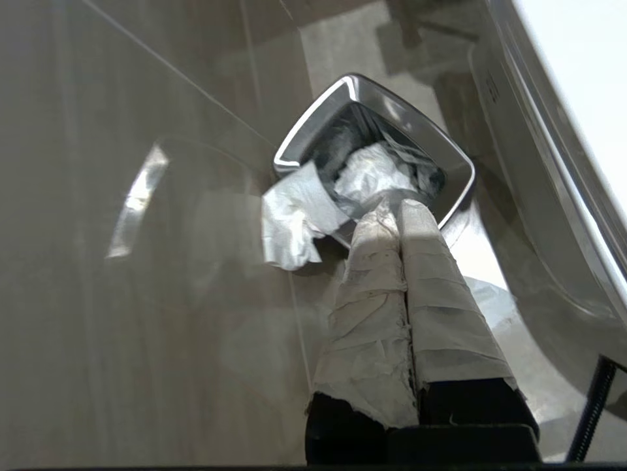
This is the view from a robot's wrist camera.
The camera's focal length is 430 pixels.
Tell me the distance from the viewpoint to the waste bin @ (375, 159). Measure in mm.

The waste bin @ (375, 159) sits about 680 mm away.

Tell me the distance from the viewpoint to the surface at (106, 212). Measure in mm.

The surface at (106, 212) sits about 287 mm away.

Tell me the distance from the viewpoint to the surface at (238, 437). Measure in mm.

The surface at (238, 437) sits about 371 mm away.

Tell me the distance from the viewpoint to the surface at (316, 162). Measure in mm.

The surface at (316, 162) sits about 626 mm away.

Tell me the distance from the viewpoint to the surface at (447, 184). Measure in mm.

The surface at (447, 184) sits about 513 mm away.

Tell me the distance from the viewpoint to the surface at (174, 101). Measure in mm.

The surface at (174, 101) sits about 409 mm away.

